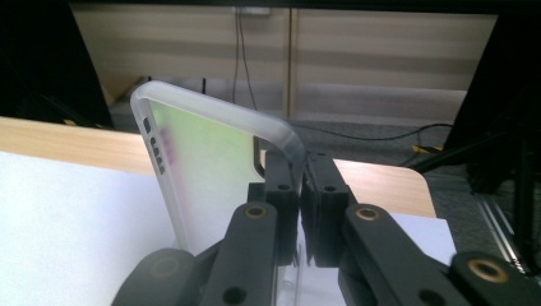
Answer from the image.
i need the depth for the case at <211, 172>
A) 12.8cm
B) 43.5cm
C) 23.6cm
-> A
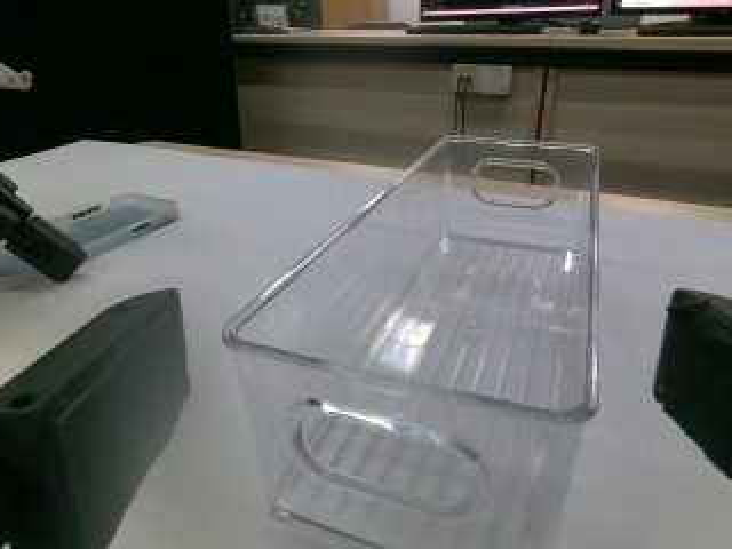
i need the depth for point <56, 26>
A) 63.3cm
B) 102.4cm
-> B
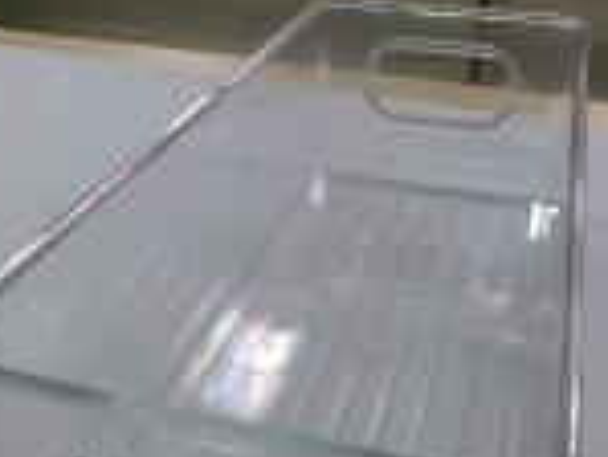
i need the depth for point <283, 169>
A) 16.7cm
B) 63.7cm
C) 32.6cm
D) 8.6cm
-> C
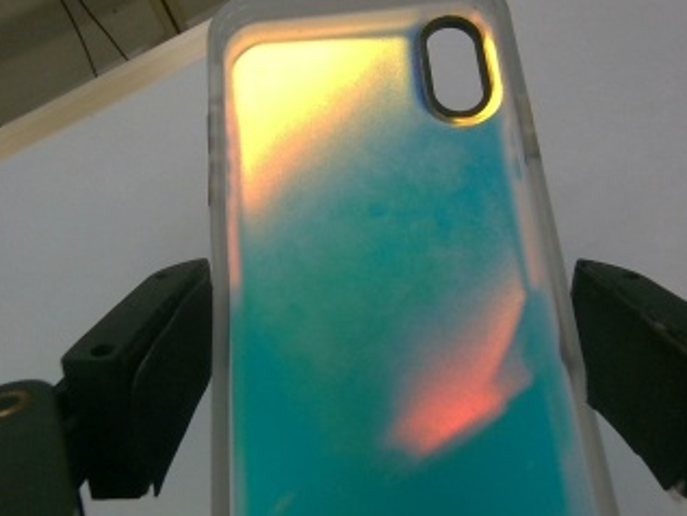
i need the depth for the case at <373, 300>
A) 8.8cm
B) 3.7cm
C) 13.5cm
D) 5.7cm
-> A
